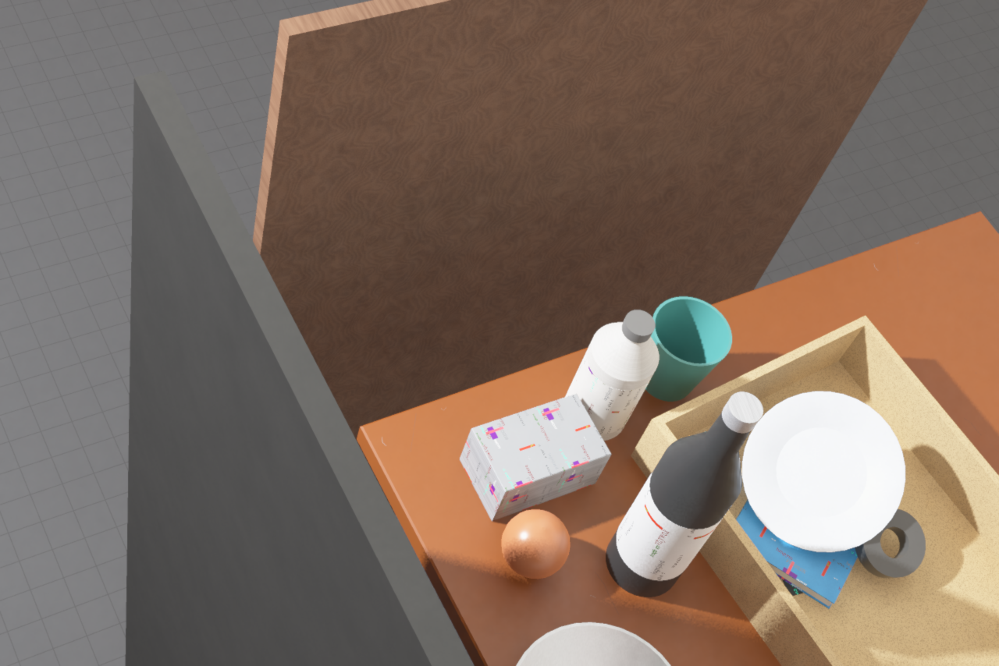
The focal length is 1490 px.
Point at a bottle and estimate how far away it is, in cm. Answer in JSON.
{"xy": [682, 502], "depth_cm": 131.1}
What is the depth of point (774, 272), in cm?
256.9
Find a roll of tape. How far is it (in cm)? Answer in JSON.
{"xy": [906, 551], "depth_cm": 151.4}
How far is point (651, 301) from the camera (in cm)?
219.9
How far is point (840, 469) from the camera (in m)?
1.527
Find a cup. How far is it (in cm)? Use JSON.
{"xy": [687, 341], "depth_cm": 160.6}
